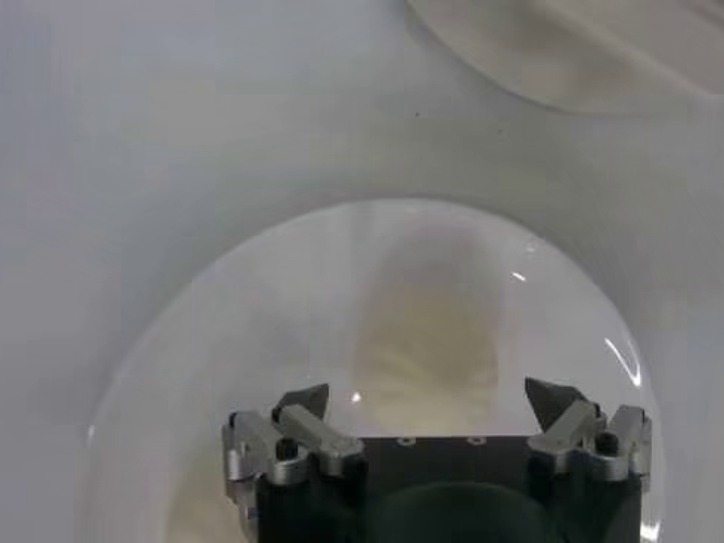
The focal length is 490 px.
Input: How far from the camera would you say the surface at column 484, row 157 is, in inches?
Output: 11.2 inches
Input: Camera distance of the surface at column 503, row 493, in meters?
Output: 0.133 meters
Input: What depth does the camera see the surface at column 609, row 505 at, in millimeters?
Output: 132 millimeters
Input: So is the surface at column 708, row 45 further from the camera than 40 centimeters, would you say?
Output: nope
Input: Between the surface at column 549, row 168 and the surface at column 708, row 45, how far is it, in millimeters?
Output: 136 millimeters
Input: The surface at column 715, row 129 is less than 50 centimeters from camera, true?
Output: yep
